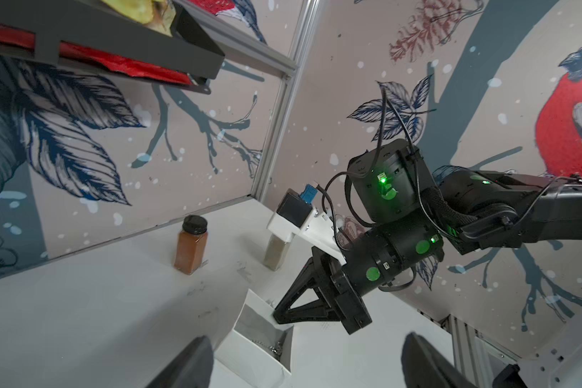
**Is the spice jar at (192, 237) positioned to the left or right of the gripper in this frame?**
left

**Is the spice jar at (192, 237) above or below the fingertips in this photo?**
above

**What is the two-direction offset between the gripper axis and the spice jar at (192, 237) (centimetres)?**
left by 21.1 and down by 15.6

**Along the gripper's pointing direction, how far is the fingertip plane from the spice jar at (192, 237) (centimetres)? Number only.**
31.4

